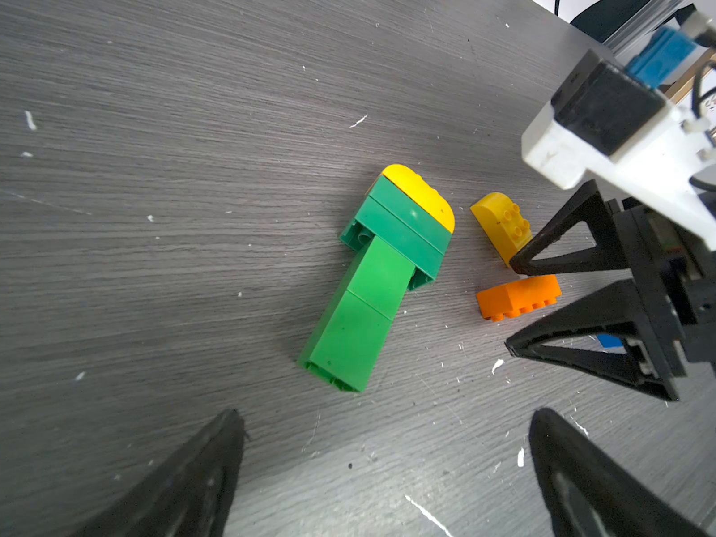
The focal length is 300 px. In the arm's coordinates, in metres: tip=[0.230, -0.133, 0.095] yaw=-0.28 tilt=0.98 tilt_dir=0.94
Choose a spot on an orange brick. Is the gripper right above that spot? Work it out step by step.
Orange brick: at (515, 299)
Spot straight below the gripper: (312, 418)
Gap right in the picture ≈ 0.136 m
Gap up in the picture ≈ 0.073 m
Picture right, in the arm's axes = (cos(yaw), sin(yaw)) = (cos(-0.28), sin(-0.28)) = (0.961, -0.276)
Picture up, in the arm's axes = (-sin(yaw), cos(yaw)) = (0.276, 0.961)
Move = gap right · picture right + gap up · picture up = 0.136 · (0.961, -0.276) + 0.073 · (0.276, 0.961) = (0.151, 0.033) m
Goal = tip + move = (0.230, -0.133) + (0.151, 0.033) = (0.381, -0.100) m
Length of the move = √(0.151² + 0.033²) = 0.155 m
Lined up (within 0.02 m)? 0.155 ≥ 0.02, so no
